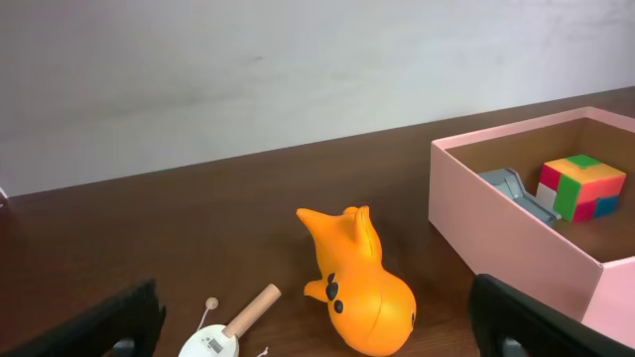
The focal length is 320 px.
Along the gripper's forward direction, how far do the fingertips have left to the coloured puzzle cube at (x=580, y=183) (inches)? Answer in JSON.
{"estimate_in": 8.4}
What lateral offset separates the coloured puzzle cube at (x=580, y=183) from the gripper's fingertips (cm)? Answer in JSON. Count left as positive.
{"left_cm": -26.2}
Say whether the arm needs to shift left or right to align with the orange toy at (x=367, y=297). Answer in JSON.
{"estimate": "right"}
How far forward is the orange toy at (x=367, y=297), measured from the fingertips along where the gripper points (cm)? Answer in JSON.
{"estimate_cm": 9.4}
